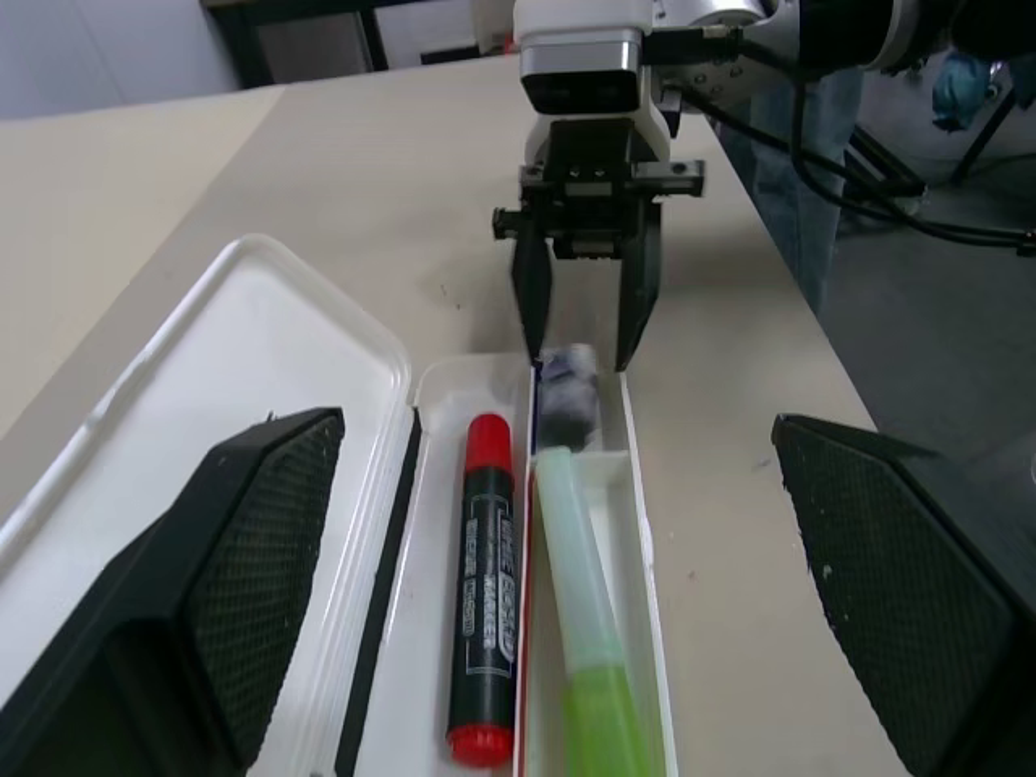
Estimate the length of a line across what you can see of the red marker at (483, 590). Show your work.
True size: about 1.8 cm
Edges: (456, 589), (516, 592)
Size in pixels = sqrt((516 - 456)^2 + (592 - 589)^2) = 60 px
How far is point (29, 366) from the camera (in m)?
0.360
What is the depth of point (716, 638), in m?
0.190
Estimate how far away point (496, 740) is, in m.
0.163
